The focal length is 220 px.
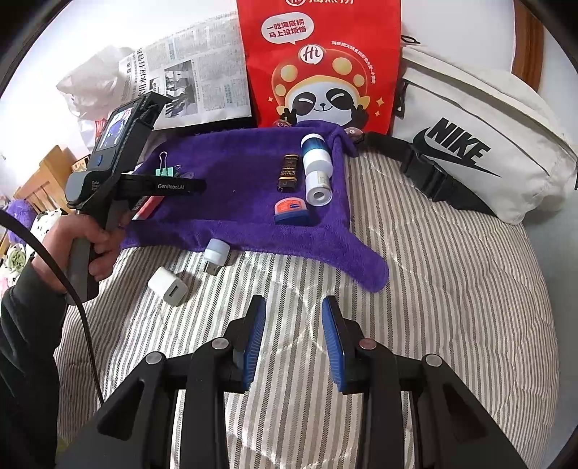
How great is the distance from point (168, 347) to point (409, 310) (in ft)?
0.737

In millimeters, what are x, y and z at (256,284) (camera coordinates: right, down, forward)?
(-35, 37, 204)

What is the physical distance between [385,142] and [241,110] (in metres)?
0.237

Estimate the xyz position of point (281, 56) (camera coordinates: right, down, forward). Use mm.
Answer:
(-18, -275, 238)

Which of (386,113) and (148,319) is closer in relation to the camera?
(148,319)

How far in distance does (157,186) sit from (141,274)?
11.4cm

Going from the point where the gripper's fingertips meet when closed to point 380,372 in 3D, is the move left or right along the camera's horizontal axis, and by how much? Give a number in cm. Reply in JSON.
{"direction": "right", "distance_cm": 2.8}

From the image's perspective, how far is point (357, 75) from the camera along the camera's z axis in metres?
0.242

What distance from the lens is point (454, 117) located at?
0.202 m

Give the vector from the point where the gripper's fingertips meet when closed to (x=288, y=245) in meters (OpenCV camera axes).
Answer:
(-0.006, -0.036, 0.072)

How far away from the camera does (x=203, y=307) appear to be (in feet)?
0.637

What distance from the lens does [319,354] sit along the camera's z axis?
16.3cm

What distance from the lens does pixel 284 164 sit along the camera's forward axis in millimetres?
291

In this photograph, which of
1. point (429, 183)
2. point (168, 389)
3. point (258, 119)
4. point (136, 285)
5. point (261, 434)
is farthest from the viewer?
point (258, 119)

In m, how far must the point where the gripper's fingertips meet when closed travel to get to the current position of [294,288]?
0.070

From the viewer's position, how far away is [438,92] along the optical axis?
0.202 meters

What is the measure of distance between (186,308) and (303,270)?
0.395 ft

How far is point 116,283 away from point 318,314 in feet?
0.819

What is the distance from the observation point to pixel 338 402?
137 mm

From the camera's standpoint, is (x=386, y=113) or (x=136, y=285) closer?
(x=136, y=285)

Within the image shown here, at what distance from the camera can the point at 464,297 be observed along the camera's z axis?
6.85 inches

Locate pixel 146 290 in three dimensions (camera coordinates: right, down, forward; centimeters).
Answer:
(-16.6, 5.1, 20.7)

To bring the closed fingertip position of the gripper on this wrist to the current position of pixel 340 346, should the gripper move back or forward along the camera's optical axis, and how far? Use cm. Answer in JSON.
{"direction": "back", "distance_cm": 5.0}

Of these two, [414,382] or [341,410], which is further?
[341,410]

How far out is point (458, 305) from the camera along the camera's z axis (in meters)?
0.170

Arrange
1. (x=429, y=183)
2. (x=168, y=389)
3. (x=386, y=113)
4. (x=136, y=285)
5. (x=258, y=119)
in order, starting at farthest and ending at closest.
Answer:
1. (x=258, y=119)
2. (x=386, y=113)
3. (x=429, y=183)
4. (x=136, y=285)
5. (x=168, y=389)

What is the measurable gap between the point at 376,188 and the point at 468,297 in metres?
0.176
